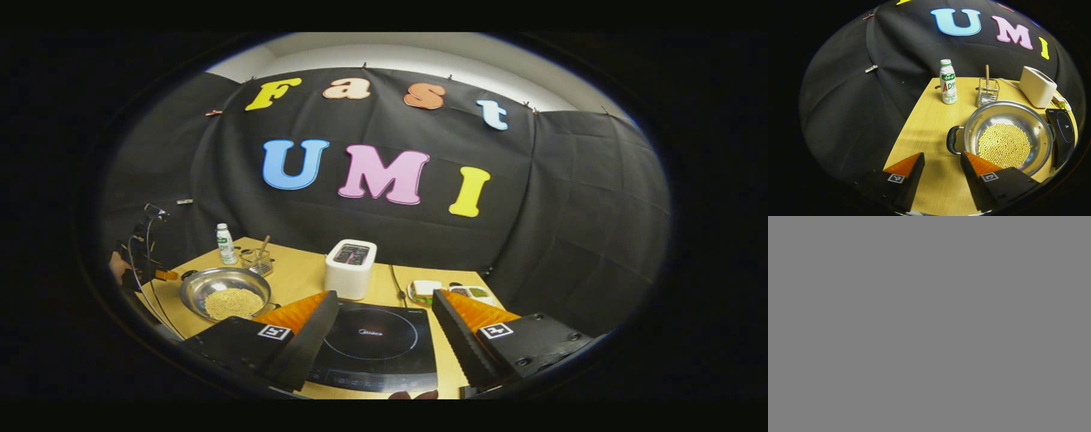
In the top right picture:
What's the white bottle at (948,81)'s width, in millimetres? Maybe 56 millimetres.
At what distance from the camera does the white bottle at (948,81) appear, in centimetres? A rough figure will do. Roughly 32 centimetres from the viewpoint.
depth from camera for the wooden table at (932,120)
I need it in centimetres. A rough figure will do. Its depth is about 34 centimetres.
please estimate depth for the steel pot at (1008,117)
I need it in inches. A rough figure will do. Estimated at 11 inches.
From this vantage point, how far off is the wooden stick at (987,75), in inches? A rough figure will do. I'd say 13 inches.
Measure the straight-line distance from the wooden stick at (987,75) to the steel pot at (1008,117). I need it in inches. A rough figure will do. About 8 inches.
